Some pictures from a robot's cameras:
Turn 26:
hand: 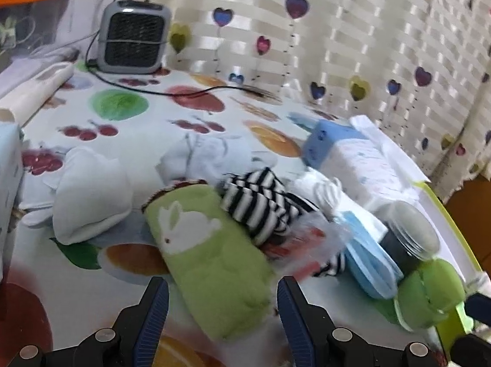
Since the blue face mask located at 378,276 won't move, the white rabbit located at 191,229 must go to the right in the image to meet it.
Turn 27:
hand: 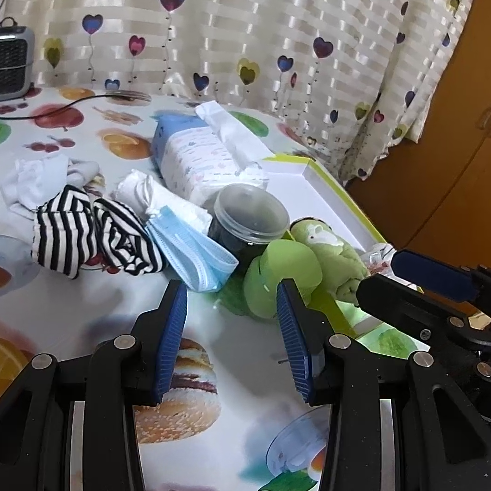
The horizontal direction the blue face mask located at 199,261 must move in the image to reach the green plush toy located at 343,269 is right.
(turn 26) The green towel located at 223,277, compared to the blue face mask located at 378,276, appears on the left side in the image.
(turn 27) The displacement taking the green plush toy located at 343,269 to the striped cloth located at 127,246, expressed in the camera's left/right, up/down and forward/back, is 181 mm to the left, 21 mm up and 2 mm back.
